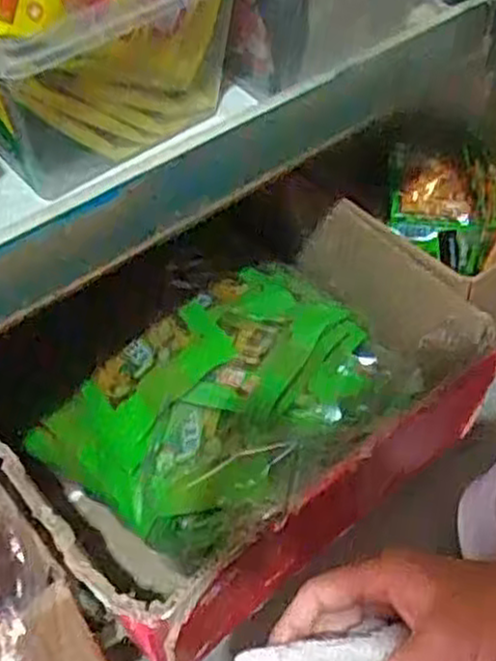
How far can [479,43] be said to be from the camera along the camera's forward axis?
56.4cm

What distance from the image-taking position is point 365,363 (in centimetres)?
58.4

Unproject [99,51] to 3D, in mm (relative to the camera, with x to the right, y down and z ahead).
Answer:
(-66, -126, 354)

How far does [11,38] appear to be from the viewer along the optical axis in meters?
0.325

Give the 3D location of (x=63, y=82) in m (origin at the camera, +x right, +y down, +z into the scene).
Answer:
(-0.087, -0.117, 0.372)

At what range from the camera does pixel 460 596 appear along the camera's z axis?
341 millimetres

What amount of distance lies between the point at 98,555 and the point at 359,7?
44.4 cm

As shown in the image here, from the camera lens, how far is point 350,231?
0.624m

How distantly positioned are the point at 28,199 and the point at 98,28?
0.107 metres

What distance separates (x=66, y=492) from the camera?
0.622 m

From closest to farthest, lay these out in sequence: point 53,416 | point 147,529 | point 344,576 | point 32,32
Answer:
1. point 32,32
2. point 344,576
3. point 147,529
4. point 53,416

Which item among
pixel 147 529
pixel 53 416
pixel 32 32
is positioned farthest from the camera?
pixel 53 416

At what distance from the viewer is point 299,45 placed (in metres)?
0.449

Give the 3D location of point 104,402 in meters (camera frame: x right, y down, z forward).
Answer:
(-0.103, 0.053, 0.559)

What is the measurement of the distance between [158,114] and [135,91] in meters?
0.026

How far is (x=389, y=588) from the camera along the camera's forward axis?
14.11 inches

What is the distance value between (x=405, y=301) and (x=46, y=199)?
318mm

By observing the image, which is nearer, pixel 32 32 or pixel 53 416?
pixel 32 32

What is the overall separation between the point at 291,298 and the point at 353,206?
0.090 m

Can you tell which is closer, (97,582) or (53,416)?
(97,582)

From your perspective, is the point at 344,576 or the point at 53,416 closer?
the point at 344,576

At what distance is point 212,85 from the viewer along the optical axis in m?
0.456

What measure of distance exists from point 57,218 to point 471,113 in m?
0.434
